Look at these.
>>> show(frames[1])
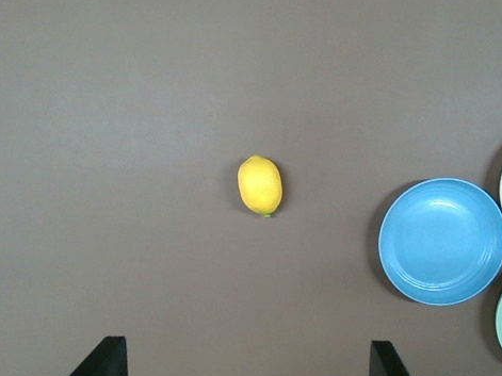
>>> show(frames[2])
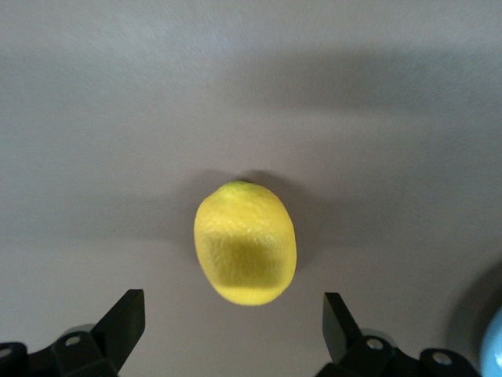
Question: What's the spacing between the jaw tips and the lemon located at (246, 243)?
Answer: 1.4 inches

